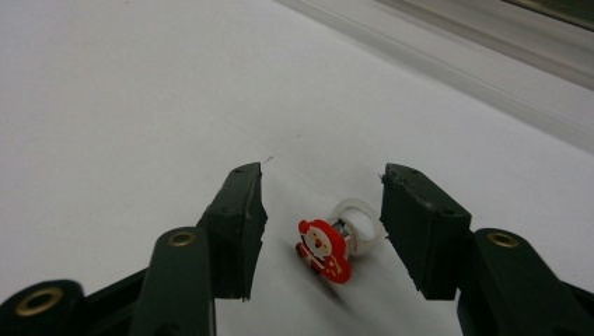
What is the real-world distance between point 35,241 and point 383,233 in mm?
144

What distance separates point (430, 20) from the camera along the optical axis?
0.19 meters

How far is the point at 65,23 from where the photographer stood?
0.665 ft

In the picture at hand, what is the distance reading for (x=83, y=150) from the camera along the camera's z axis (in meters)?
0.15

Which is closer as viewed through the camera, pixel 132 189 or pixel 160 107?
pixel 132 189

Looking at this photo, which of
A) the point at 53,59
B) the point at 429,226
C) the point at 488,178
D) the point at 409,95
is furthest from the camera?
the point at 53,59

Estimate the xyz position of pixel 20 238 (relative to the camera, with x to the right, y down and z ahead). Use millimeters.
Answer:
(-116, 30, 127)

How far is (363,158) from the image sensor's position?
0.14 m

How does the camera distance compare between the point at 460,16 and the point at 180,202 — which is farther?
the point at 460,16

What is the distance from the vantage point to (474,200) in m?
0.13

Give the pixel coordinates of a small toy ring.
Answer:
[328,247]

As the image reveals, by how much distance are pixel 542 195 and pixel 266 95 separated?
0.13 metres

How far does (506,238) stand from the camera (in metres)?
0.07

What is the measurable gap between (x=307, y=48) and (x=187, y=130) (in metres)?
0.09

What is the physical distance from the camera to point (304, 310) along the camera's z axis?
4.30 inches

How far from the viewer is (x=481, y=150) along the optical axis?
0.457 ft

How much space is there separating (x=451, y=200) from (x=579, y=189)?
9.9 cm

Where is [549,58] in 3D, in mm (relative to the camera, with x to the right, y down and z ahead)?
(140, -61, 167)
